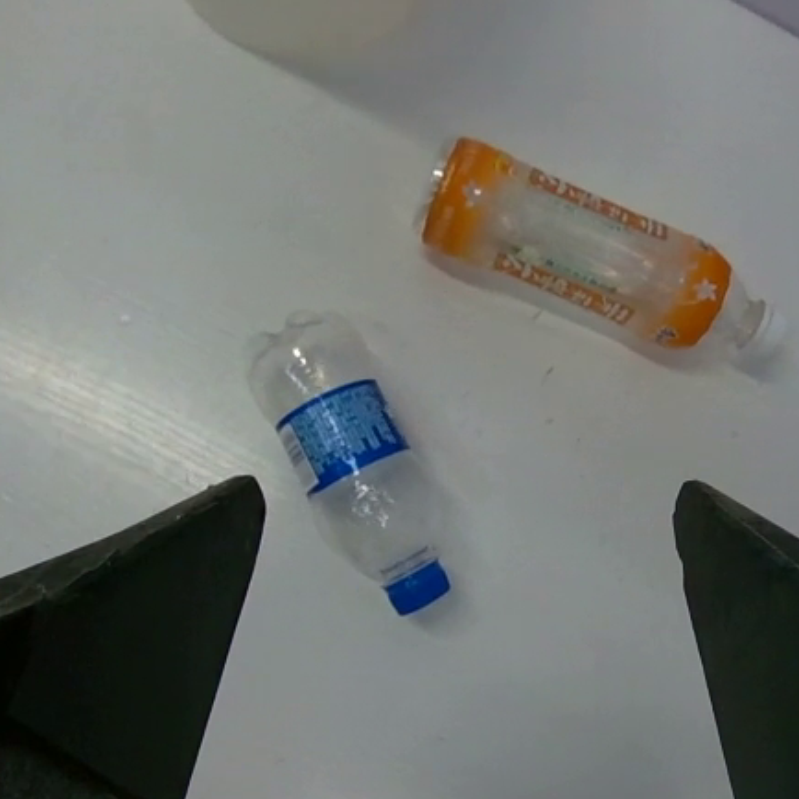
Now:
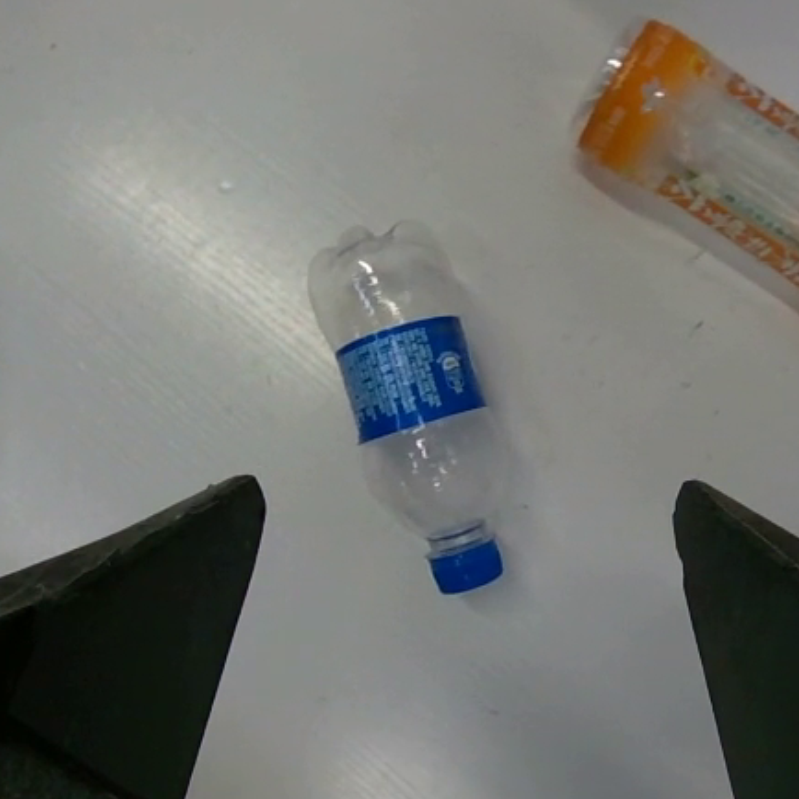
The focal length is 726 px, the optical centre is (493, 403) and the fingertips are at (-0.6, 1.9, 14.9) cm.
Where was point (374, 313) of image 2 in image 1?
[306, 389]
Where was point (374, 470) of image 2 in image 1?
[325, 519]
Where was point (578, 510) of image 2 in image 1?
[501, 531]
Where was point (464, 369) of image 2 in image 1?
[387, 418]
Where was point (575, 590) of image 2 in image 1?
[513, 598]
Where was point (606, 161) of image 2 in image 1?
[448, 250]
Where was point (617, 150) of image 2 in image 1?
[454, 239]
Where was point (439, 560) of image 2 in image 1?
[392, 586]
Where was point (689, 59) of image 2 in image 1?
[495, 163]
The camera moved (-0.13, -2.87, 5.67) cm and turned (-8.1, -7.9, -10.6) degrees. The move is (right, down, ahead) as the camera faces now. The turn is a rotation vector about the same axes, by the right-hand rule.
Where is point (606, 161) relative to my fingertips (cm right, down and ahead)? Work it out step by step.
Same point in image 1: (448, 250)
Lens distortion: small, but the point shifts too little to triangulate reliably
Depth ≈ 32.9 cm
Right of the camera ≈ 5.2 cm
Down from the camera ≈ -11.1 cm
From the fingertips = (right, down, depth) - fingertips = (5.2, -11.1, 32.9) - (-0.6, 1.9, 14.9) = (5.8, -13.0, 18.0) cm
Would closing now pinch that exact spot? no
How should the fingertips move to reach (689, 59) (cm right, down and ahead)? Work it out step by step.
Same point in image 1: (495, 163)
Lens distortion: small
With the camera's turn undone = (495, 163) rotated by (8.1, 7.9, 10.6) degrees = (656, 53)
Parallax in x = 656 - 689 = -33 px
Pixels from centre = 656 - 493 = 163 px
Depth = (focal length × move right - pixels from centre × move ahead) / parallax = (726 × (-0.13) - 163 × 5.67) / (-33) = (-94.38 - 924.21) / (-33) = -1018.59 / (-33) = 30.9 cm
Right of the camera ≈ 8.4 cm
Down from the camera ≈ -14.8 cm
From the fingertips = (right, down, depth) - fingertips = (8.4, -14.8, 30.9) - (-0.6, 1.9, 14.9) = (9.0, -16.7, 16.0) cm
Would closing now pinch that exact spot? no
